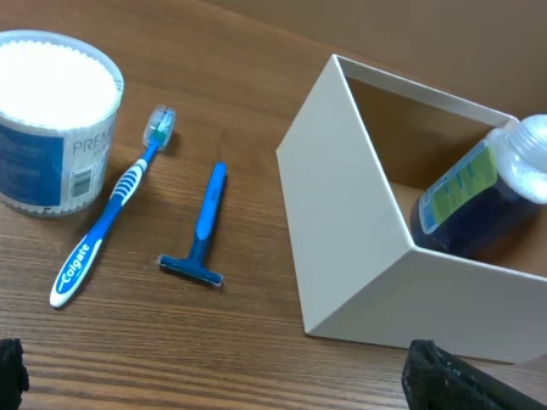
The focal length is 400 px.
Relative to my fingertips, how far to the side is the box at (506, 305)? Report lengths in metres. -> 0.167 metres right.
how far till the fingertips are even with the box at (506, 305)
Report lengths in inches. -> I'd say 4.3 inches.
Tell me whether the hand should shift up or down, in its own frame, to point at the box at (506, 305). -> Shift down.
